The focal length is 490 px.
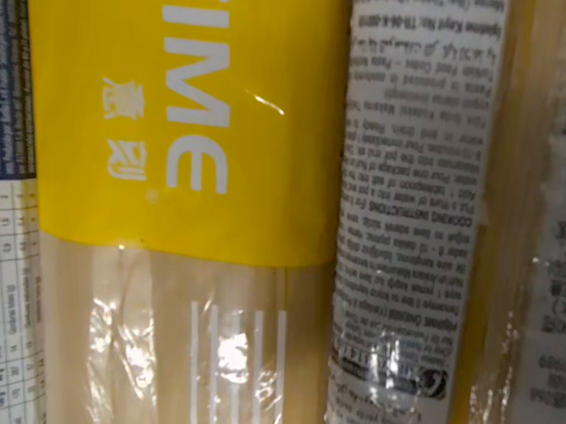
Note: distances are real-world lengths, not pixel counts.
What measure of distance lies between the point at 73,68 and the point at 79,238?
0.039 meters

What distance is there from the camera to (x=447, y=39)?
0.317 ft

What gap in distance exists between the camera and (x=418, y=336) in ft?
0.345

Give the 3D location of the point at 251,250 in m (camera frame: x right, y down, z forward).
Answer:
(-0.006, 0.009, 0.125)

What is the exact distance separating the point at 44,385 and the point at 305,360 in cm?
8.4

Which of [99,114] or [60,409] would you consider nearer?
[99,114]

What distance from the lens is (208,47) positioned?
0.394 feet

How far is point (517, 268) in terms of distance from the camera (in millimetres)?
93

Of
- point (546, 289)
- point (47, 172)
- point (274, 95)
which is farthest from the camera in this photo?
point (47, 172)

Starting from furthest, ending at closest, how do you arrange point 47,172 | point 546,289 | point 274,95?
1. point 47,172
2. point 274,95
3. point 546,289

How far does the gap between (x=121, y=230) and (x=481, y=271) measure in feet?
0.290

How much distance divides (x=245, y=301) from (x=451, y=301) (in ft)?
0.170

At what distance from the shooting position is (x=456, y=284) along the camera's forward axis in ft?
0.330

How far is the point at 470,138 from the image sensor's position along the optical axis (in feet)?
0.316

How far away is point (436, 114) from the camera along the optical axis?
99 mm

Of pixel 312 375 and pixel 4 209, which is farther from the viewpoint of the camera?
pixel 4 209

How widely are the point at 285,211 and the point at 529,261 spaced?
0.058 metres

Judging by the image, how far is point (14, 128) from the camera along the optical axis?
6.01 inches

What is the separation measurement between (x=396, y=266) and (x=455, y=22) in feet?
0.162

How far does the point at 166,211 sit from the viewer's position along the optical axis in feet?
0.429

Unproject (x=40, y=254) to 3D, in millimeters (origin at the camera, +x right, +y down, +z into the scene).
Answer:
(-62, 11, 156)

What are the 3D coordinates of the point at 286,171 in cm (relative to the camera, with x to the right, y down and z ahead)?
(0.2, -0.9, 12.1)
